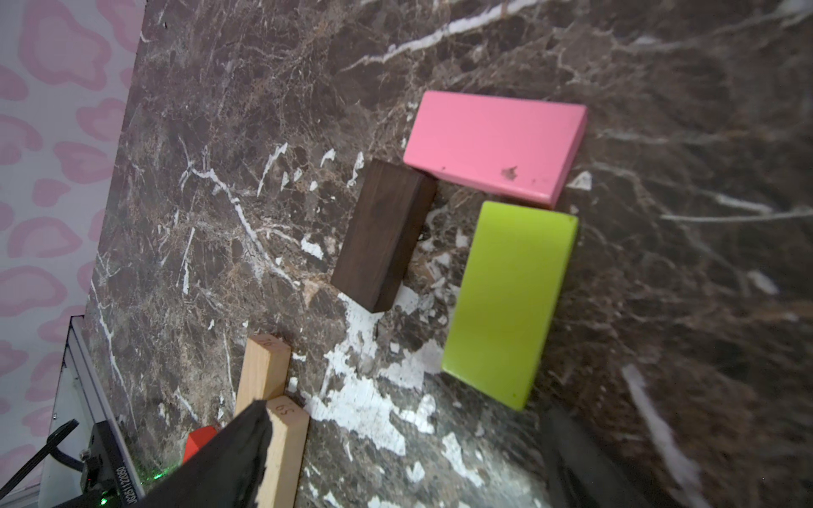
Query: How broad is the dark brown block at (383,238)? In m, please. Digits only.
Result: 0.032
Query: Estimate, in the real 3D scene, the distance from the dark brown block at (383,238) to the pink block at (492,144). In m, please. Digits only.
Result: 0.054
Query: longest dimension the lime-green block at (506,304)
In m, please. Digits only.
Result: 0.060
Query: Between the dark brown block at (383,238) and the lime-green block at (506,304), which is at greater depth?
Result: dark brown block
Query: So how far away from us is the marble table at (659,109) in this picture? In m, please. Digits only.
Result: 0.089
